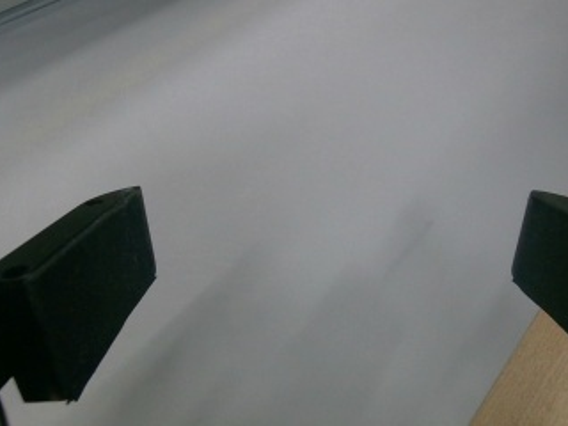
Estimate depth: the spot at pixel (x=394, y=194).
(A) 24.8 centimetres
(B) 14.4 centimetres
B
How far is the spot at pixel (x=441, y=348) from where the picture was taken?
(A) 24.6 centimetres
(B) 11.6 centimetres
B
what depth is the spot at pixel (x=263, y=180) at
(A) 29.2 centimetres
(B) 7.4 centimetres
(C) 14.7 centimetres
C
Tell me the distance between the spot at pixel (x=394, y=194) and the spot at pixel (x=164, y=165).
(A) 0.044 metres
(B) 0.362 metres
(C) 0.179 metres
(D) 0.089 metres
D
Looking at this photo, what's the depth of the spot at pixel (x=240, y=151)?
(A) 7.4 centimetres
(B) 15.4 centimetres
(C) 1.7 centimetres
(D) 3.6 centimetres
B
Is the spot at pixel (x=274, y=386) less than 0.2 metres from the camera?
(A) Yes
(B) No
A
